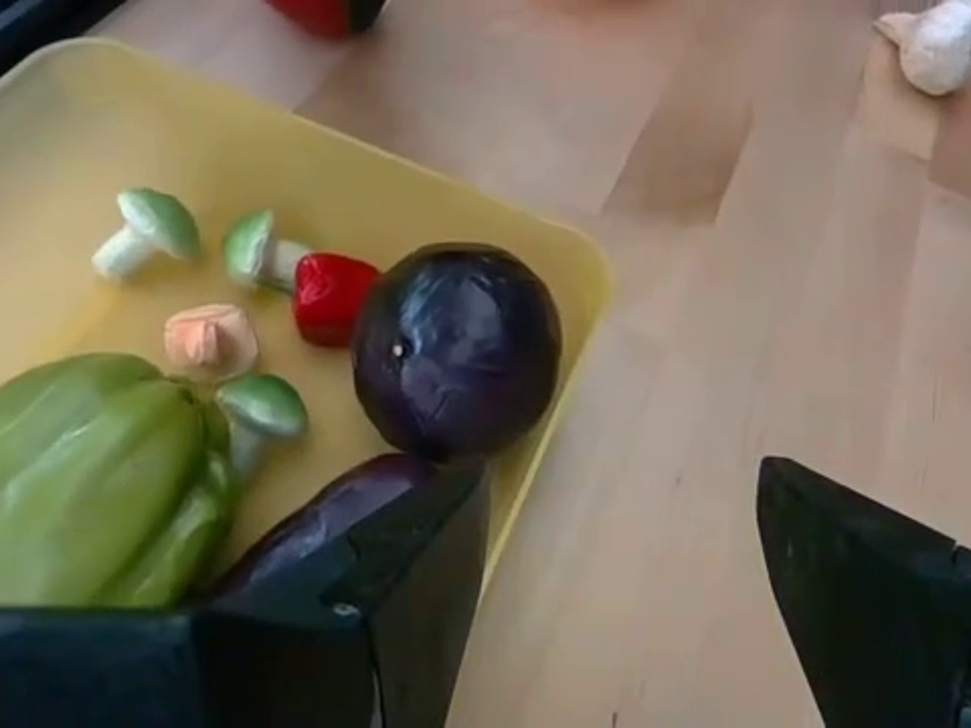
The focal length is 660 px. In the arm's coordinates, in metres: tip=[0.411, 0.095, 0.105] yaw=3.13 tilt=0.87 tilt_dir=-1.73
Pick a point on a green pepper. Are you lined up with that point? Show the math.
Green pepper: pixel (69, 486)
Going straight down, the gripper lands at: (523, 603)
Gap right in the image ≈ -0.111 m
Gap up in the image ≈ 0.013 m
Image right, in the arm's axes = (cos(yaw), sin(yaw)) = (cos(3.13), sin(3.13)) = (-1.000, 0.012)
Image up, in the arm's axes = (-sin(yaw), cos(yaw)) = (-0.012, -1.000)
Move = gap right × image right + gap up × image up = -0.111 × (-1.000, 0.012) + 0.013 × (-0.012, -1.000) = (0.111, -0.014) m
Goal = tip + move = (0.411, 0.095) + (0.111, -0.014) = (0.522, 0.081) m
Length of the move = √(0.111² + (-0.014)²) = 0.112 m
Lined up (within 0.02 m)? 0.112 ≥ 0.02, so no
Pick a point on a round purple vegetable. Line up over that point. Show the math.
Round purple vegetable: pixel (458, 348)
Going straight down, the gripper lands at: (523, 603)
Gap right in the image ≈ -0.027 m
Gap up in the image ≈ 0.056 m
Image right, in the arm's axes = (cos(yaw), sin(yaw)) = (cos(3.13), sin(3.13)) = (-1.000, 0.012)
Image up, in the arm's axes = (-sin(yaw), cos(yaw)) = (-0.012, -1.000)
Move = gap right × image right + gap up × image up = -0.027 × (-1.000, 0.012) + 0.056 × (-0.012, -1.000) = (0.026, -0.056) m
Goal = tip + move = (0.411, 0.095) + (0.026, -0.056) = (0.437, 0.039) m
Length of the move = √(0.026² + (-0.056)²) = 0.062 m
Lined up before moving (within 0.02 m)? 0.062 ≥ 0.02, so no
